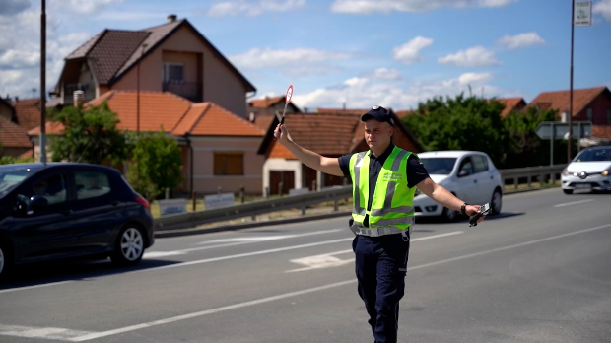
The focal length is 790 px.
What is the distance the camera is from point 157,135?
35.9 m

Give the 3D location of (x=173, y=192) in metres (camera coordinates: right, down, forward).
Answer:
(-6.39, 1.03, 38.47)

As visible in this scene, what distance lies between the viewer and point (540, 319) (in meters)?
7.94

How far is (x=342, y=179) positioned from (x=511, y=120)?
14.4 m

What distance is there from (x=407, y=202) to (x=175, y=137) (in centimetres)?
3583

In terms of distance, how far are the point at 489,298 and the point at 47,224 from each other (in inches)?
235

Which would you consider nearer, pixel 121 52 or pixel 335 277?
pixel 335 277

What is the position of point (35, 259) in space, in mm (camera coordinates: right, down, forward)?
(-3666, 1200, 10773)

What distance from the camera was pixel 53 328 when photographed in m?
7.65

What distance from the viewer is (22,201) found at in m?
10.7

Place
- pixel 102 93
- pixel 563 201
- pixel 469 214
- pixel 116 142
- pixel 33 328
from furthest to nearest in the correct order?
pixel 102 93, pixel 116 142, pixel 563 201, pixel 33 328, pixel 469 214

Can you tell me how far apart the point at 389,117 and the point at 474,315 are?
3.44 metres

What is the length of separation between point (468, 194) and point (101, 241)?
10063mm

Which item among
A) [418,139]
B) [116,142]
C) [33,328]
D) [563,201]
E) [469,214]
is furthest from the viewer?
[418,139]

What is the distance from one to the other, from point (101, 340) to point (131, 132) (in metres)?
29.1

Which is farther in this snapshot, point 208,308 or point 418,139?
point 418,139

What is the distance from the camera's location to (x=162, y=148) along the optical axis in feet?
115

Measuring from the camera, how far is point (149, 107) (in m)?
43.4

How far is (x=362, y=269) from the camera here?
5.50 m

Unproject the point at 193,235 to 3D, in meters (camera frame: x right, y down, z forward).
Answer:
(-2.65, 1.51, 18.77)

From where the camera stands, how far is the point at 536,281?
10227 mm

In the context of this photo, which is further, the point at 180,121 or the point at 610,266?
the point at 180,121

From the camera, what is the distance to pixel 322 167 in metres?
5.88
